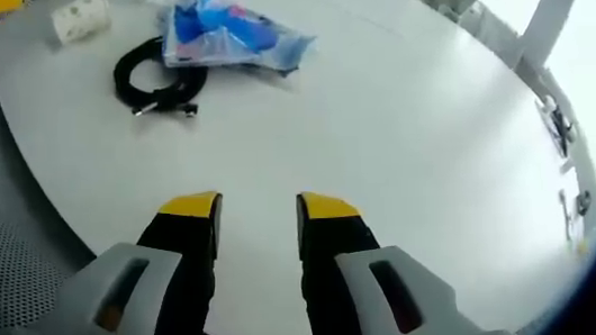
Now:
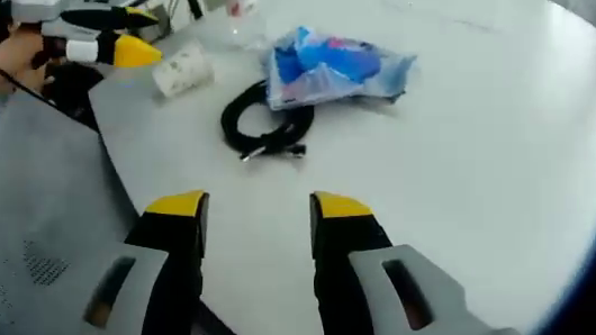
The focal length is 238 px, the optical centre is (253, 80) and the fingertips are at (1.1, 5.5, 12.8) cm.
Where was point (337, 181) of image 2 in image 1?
[228, 145]
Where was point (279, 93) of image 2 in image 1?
[174, 51]
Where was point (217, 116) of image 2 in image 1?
[110, 67]
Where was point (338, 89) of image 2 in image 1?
[234, 55]
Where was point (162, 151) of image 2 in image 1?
[54, 100]
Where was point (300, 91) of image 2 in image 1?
[197, 52]
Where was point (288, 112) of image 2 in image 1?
[180, 71]
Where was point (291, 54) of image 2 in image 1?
[191, 15]
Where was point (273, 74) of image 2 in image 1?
[171, 31]
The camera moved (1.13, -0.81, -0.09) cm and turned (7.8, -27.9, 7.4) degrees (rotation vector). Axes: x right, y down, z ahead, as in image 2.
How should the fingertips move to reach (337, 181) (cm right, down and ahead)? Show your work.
Same point in image 1: (228, 145)
Lens distortion: too large to triangulate
Estimated depth ~ 18.4 cm
Right of the camera ~ 7.3 cm
Down from the camera ~ 8.7 cm
Offset = (right, down, depth) - fingertips = (7.3, 8.7, 18.4) - (1.1, 5.5, 12.8) = (6.2, 3.2, 5.6) cm
Between the fingers? no
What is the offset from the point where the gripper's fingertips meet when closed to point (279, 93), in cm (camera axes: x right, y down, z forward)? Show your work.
Same point in image 1: (174, 51)
Lens distortion: too large to triangulate
Estimated depth ~ 25.7 cm
Right of the camera = (x - centre x) * depth / focal length = (279 - 253) * 25.7 / 238 = 2.8 cm
Down from the camera = (y - centre y) * depth / focal length = (93 - 80) * 25.7 / 238 = 1.4 cm
Offset = (right, down, depth) - fingertips = (2.8, 1.4, 25.7) - (1.1, 5.5, 12.8) = (1.7, -4.1, 12.9) cm
Between the fingers? no
